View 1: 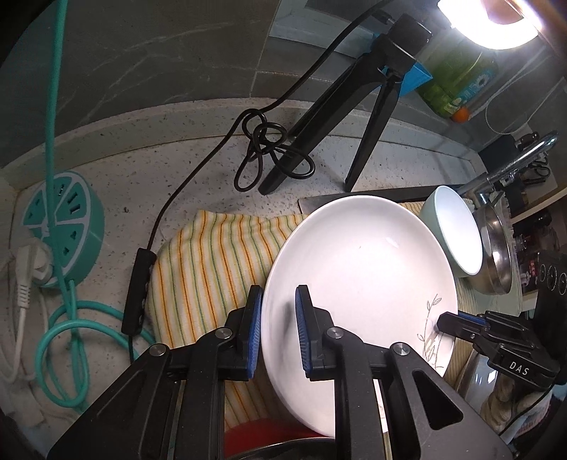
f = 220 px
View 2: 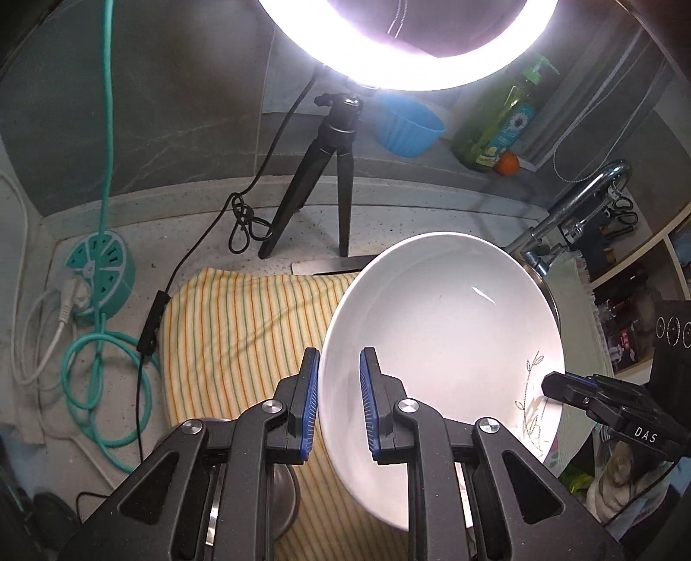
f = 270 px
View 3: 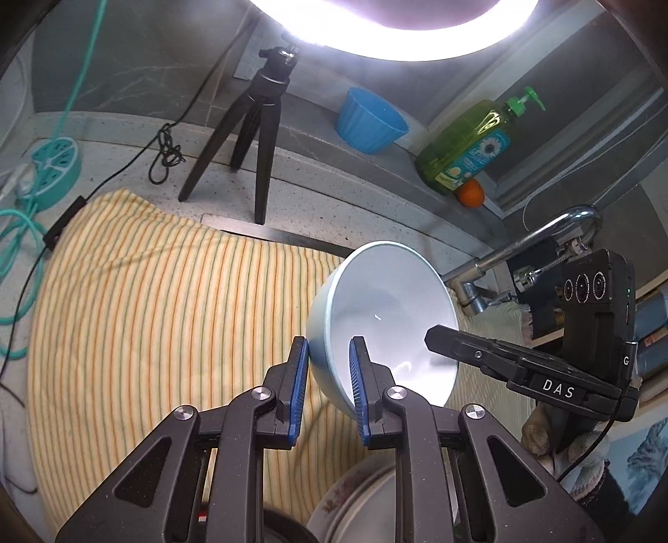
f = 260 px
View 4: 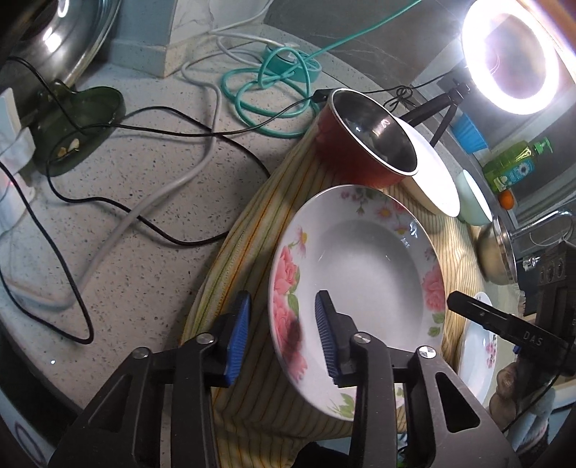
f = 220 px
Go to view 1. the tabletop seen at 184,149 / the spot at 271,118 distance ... 0.106 m
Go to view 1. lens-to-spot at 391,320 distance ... 0.152 m
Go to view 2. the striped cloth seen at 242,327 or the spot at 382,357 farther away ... the striped cloth seen at 242,327
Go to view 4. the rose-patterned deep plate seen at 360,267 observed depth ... 0.181 m
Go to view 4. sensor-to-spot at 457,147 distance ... 0.395 m
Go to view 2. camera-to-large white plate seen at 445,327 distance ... 0.155 m
